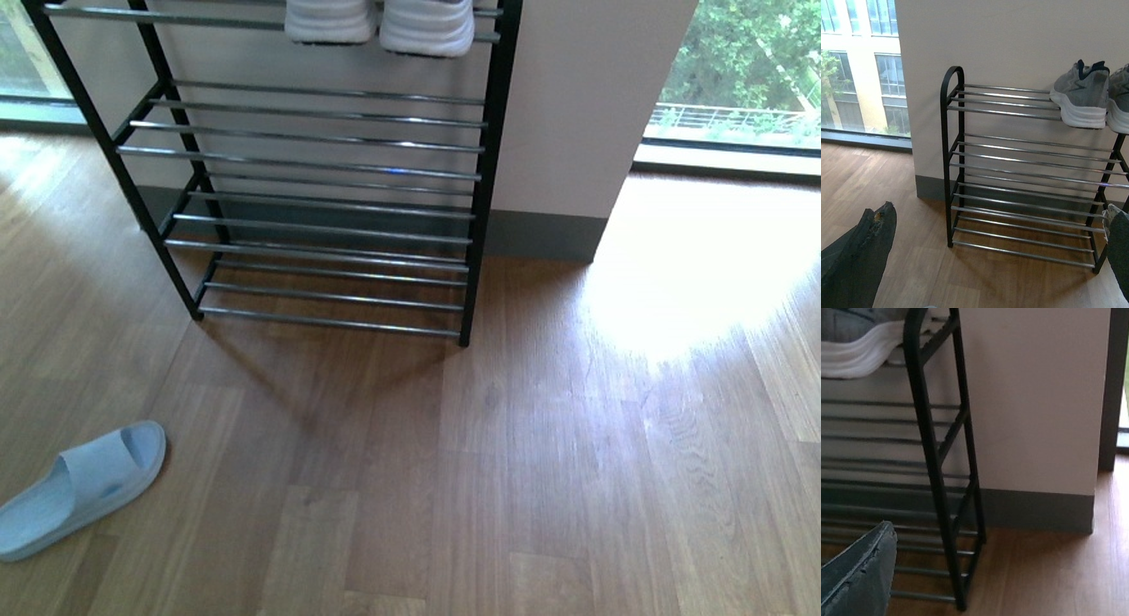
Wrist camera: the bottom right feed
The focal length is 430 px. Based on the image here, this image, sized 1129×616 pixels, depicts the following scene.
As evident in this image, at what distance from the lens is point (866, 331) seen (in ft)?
1.766

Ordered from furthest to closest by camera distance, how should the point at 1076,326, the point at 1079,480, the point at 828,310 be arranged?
the point at 1079,480
the point at 1076,326
the point at 828,310

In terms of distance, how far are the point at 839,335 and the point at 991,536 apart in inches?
23.35

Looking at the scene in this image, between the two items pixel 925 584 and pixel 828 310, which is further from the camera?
pixel 925 584

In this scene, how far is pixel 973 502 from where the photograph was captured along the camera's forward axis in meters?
0.936

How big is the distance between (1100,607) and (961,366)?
52.9 cm

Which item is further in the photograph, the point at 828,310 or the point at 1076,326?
the point at 1076,326

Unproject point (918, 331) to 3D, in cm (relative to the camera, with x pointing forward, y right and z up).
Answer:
(50.2, -6.4, 15.3)

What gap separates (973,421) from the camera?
0.812 metres

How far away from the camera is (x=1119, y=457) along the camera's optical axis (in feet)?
3.924

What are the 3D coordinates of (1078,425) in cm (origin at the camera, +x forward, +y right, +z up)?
(77.5, 19.2, 6.9)

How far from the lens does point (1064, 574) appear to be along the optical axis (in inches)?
34.84

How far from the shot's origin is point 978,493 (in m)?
0.902

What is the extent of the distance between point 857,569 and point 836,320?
50.1 cm

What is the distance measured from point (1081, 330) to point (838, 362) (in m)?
0.373

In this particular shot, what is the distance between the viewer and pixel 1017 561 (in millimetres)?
924

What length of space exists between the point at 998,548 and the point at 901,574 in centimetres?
20.9

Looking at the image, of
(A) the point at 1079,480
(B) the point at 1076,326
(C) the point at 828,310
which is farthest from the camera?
(A) the point at 1079,480

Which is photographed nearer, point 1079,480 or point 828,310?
point 828,310

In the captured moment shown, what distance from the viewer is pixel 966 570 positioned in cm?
91.0

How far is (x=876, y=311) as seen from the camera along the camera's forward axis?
1.764 feet

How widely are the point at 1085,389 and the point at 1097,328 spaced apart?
0.112 metres

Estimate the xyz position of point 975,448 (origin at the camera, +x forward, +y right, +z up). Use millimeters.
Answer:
(848, 3, 27)
